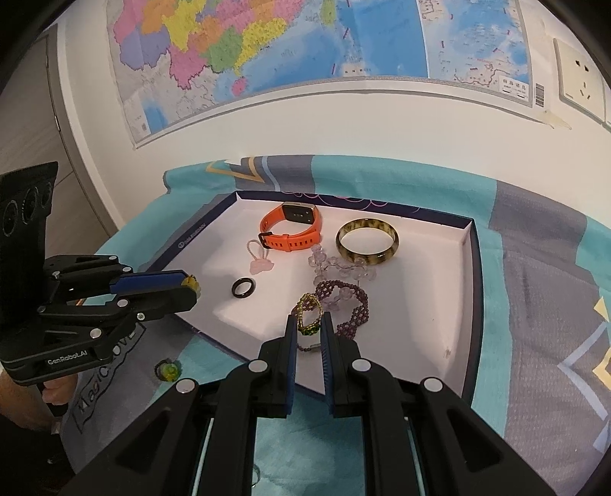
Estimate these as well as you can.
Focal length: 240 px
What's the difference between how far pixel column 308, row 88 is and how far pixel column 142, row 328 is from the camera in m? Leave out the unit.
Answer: 0.054
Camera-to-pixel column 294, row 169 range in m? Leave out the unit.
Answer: 0.333
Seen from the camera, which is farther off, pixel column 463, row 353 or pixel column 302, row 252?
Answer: pixel column 302, row 252
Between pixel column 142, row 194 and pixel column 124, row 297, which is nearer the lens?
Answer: pixel column 124, row 297
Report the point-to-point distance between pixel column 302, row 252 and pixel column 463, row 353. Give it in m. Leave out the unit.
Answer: 0.169
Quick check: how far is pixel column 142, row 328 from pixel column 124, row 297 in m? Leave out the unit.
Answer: 0.120
